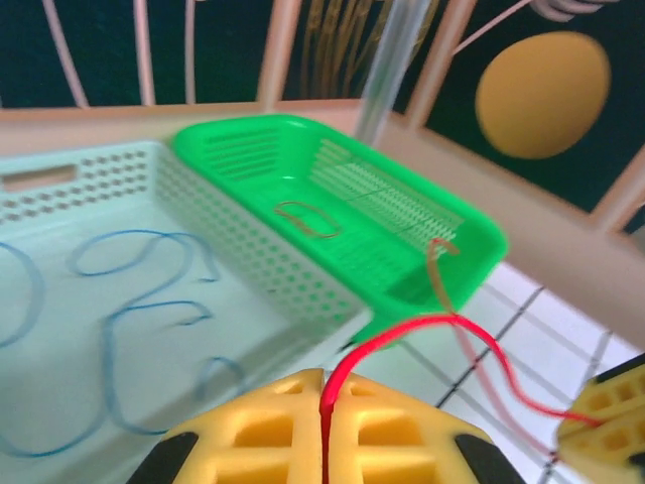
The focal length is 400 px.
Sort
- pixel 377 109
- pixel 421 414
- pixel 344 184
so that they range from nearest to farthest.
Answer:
pixel 421 414
pixel 344 184
pixel 377 109

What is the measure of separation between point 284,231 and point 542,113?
0.47m

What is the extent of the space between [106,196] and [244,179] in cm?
18.9

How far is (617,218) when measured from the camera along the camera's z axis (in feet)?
1.84

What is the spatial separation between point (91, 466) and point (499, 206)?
0.65m

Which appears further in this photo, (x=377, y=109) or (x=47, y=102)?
(x=377, y=109)

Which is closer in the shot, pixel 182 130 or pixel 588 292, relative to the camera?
pixel 182 130

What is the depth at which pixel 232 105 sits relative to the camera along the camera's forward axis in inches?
21.75

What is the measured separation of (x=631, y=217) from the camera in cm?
55.0

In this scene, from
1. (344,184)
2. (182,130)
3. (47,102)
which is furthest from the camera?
(344,184)

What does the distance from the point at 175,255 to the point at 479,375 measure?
350 mm

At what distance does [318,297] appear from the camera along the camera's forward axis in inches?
14.30

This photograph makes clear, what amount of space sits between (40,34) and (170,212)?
0.684 ft

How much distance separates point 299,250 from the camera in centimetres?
36.0

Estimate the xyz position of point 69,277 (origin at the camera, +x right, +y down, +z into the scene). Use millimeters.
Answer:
(-237, 32, 373)

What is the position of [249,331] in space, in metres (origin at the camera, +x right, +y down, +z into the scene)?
(-0.068, 0.083, 0.381)

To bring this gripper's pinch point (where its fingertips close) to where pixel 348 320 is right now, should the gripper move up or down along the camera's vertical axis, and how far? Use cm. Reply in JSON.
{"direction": "down", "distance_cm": 3.2}

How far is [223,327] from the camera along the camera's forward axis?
0.38m

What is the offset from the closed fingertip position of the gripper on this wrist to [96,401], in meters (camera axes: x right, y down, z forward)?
(-0.167, 0.082, 0.198)

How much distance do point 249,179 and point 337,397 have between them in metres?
0.54

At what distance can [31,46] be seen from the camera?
1.182 ft

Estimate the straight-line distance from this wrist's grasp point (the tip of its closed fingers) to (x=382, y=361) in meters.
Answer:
0.32

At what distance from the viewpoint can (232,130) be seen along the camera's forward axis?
1.736 ft

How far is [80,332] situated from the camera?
0.33 m

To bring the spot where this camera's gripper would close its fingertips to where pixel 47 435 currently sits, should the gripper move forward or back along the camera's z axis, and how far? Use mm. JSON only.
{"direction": "forward", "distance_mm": 172}

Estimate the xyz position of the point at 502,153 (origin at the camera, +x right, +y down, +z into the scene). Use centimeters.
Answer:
(29.6, -14.7, 64.6)

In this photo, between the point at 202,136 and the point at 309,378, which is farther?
the point at 202,136
